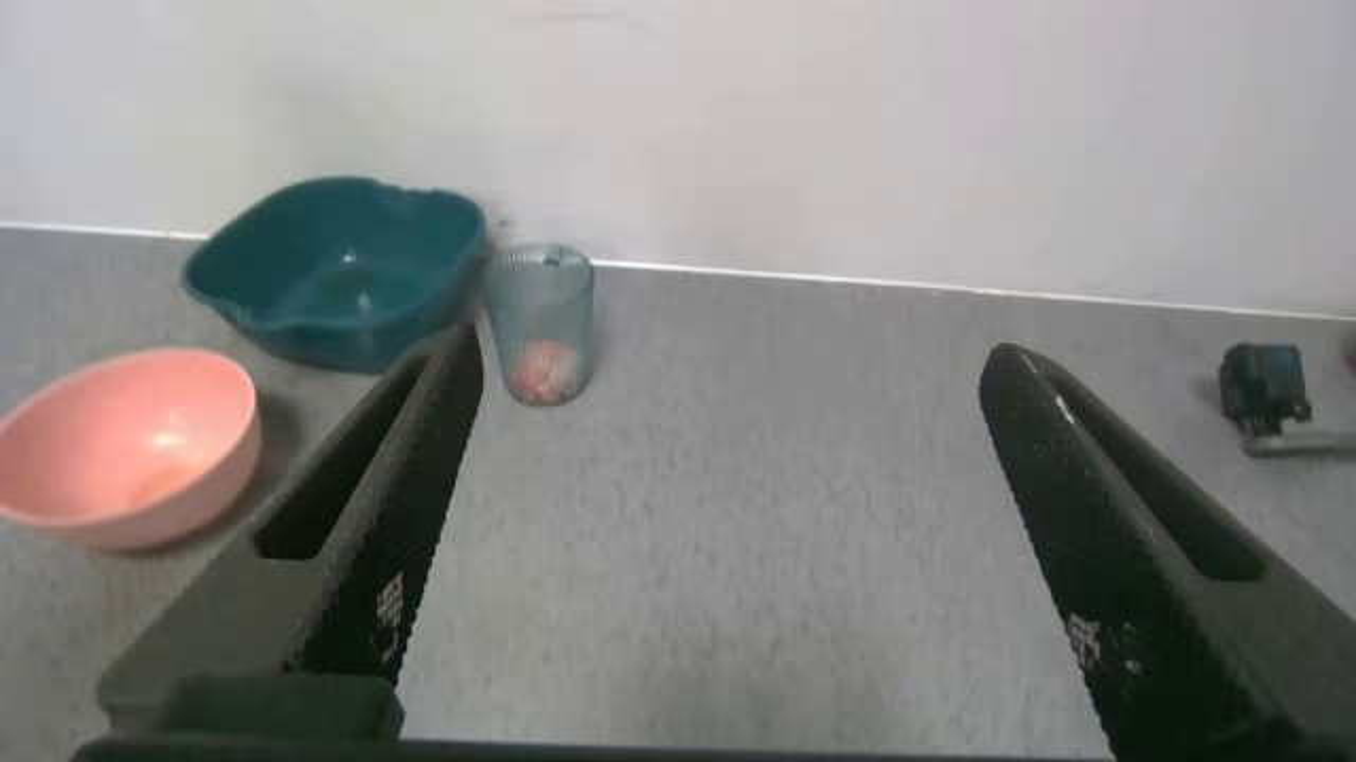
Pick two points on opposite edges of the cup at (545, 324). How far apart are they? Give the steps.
Real size ≈ 7.9 cm
Edge pixels: (489, 323), (591, 326)
Apparent size = sqrt((591 - 489)^2 + (326 - 323)^2) = 102 px
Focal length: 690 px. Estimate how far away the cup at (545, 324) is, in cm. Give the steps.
Distance from the camera = focal length * real size / apparent size = 690 * 7.9 / 102 = 53.4 cm
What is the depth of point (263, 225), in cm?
60.7
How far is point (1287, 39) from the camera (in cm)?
56.1
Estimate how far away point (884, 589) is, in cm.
46.4
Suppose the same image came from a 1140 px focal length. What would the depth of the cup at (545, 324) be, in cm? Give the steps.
Distance from the camera = focal length * real size / apparent size = 1140 * 7.9 / 102 = 88.3 cm
